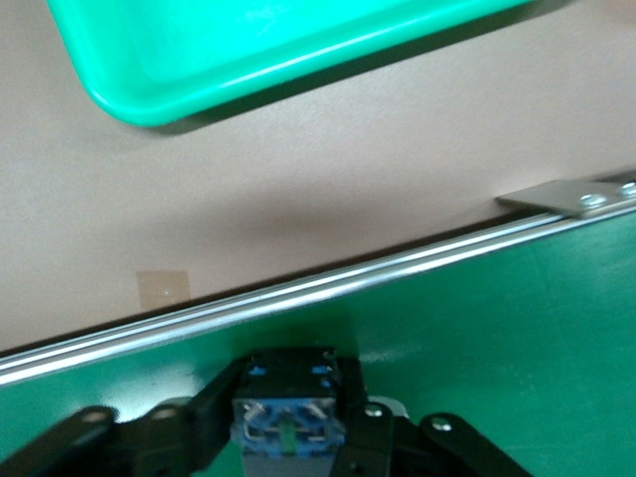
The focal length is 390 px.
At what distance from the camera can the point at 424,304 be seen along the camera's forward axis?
0.144m

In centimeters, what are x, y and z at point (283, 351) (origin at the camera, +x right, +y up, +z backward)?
(-1.4, -4.4, -15.1)

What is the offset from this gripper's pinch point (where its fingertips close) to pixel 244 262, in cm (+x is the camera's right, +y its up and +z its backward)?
(-3.1, 4.7, -5.0)

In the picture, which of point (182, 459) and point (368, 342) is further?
point (368, 342)

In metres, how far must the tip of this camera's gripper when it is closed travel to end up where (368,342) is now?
0.039

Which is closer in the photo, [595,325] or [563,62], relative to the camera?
[595,325]

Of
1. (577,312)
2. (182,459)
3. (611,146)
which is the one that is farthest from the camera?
(611,146)

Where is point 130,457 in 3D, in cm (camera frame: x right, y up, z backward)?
(-5.1, -5.9, -10.3)

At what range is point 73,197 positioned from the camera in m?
0.207

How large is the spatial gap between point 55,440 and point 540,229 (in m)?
0.168

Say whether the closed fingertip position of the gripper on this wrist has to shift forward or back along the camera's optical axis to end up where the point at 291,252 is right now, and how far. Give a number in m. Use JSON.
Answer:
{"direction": "forward", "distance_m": 0.049}

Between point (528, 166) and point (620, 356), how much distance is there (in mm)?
99

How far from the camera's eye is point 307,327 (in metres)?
0.148

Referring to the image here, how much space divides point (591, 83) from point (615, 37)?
0.023 metres

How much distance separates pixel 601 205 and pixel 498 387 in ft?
0.263

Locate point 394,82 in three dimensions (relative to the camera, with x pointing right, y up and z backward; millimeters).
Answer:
(37, 79, -192)

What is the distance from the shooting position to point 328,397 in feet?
0.412

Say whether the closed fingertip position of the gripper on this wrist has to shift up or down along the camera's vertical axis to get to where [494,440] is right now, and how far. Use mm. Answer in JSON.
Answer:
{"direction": "down", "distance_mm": 23}

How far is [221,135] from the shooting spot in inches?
7.83

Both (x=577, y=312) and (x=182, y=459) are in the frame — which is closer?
(x=182, y=459)

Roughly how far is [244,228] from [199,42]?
0.313ft

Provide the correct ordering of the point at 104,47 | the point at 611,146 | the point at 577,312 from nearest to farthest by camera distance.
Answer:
the point at 577,312 < the point at 104,47 < the point at 611,146

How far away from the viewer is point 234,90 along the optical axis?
0.171 m

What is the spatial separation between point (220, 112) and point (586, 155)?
192mm

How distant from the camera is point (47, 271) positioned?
217 millimetres

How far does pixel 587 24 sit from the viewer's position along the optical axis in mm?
185

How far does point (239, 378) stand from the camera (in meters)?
0.144
